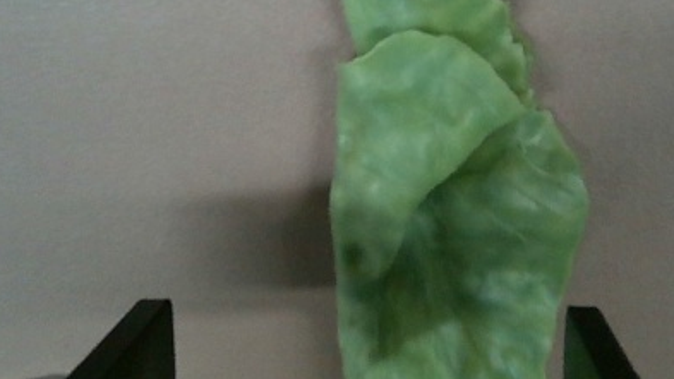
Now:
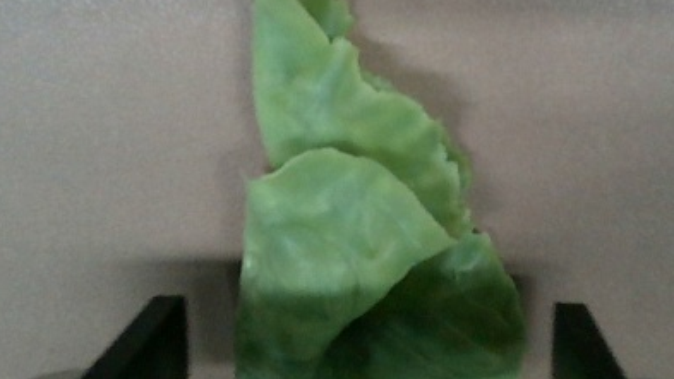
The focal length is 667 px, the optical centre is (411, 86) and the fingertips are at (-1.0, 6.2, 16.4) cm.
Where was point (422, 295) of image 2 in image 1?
[495, 165]
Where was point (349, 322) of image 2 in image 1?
[435, 184]
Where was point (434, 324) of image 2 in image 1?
[505, 192]
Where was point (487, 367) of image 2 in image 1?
[552, 230]
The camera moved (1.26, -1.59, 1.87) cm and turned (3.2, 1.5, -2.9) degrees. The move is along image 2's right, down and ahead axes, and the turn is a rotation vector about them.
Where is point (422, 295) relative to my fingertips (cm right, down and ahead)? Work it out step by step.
Same point in image 1: (495, 165)
Lens distortion: small
With the camera's turn undone = (495, 165) rotated by (-3.2, -1.5, 2.9) degrees = (473, 207)
Disparity in y = 207 - 295 = -88 px
Pixels from centre = 207 - 86 = 121 px
Depth = (focal length * move down - pixels from centre * move ahead) / disparity = (667 * (-1.59) - 121 * 1.87) / (-88) = (-1060.53 - 226.27) / (-88) = -1286.8 / (-88) = 14.6 cm
Right of the camera = (x - centre x) * depth / focal length = (422 - 411) * 14.6 / 667 = 0.2 cm
Down from the camera = (y - centre y) * depth / focal length = (295 - 86) * 14.6 / 667 = 4.6 cm
From the fingertips = (right, down, depth) - fingertips = (0.2, 4.6, 14.6) - (-1.0, 6.2, 16.4) = (1.2, -1.6, -1.8) cm
Is that point where the fingertips would close? maybe
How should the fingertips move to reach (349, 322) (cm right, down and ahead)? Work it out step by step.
Same point in image 1: (435, 184)
Lens distortion: small
With the camera's turn undone = (435, 184) rotated by (-3.2, -1.5, 2.9) degrees = (412, 223)
Disparity in y = 223 - 322 = -99 px
Pixels from centre = 223 - 86 = 137 px
Depth = (focal length * move down - pixels from centre * move ahead) / disparity = (667 * (-1.59) - 137 * 1.87) / (-99) = (-1060.53 - 256.19) / (-99) = -1316.72 / (-99) = 13.3 cm
Right of the camera = (x - centre x) * depth / focal length = (349 - 411) * 13.3 / 667 = -1.2 cm
Down from the camera = (y - centre y) * depth / focal length = (322 - 86) * 13.3 / 667 = 4.7 cm
From the fingertips = (right, down, depth) - fingertips = (-1.2, 4.7, 13.3) - (-1.0, 6.2, 16.4) = (-0.2, -1.5, -3.1) cm
Is that point where the fingertips would close? maybe
